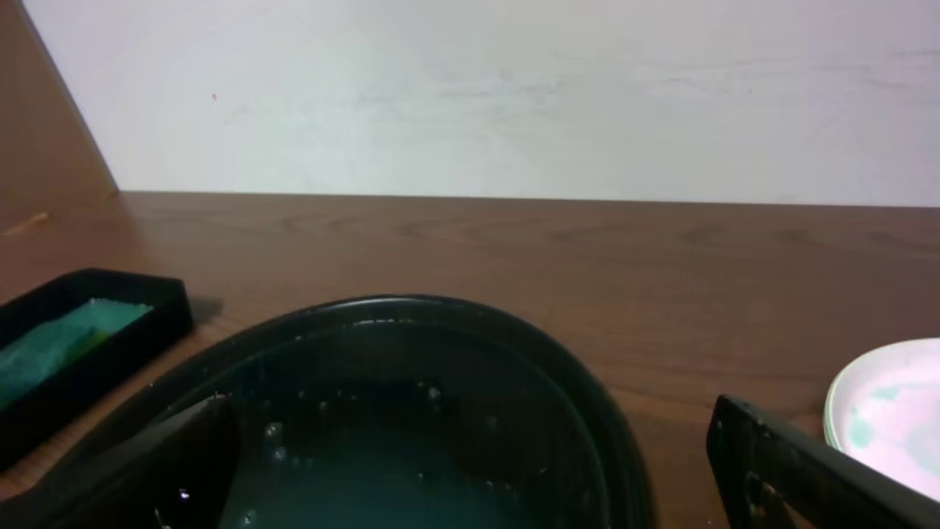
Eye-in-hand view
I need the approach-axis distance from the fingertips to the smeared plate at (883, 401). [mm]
151 mm ahead.
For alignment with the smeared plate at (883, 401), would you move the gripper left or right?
Going by the photo, right.
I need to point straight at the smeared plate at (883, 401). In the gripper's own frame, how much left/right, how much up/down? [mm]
Go 248 mm right and 121 mm down.
